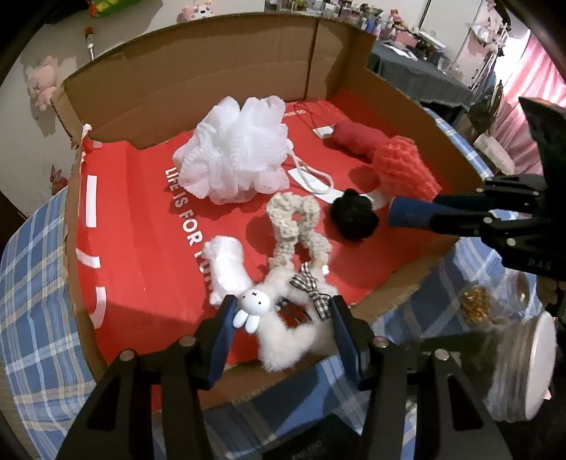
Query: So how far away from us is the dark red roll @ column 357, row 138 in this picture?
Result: 21.1 centimetres.
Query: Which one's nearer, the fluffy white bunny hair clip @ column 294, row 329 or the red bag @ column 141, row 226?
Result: The fluffy white bunny hair clip.
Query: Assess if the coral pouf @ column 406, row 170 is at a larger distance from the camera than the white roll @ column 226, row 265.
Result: Yes.
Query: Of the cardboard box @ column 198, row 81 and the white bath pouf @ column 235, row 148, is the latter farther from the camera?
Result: No.
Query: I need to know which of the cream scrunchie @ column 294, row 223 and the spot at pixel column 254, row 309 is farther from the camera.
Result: The cream scrunchie @ column 294, row 223.
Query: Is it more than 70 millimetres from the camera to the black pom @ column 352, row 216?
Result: Yes.
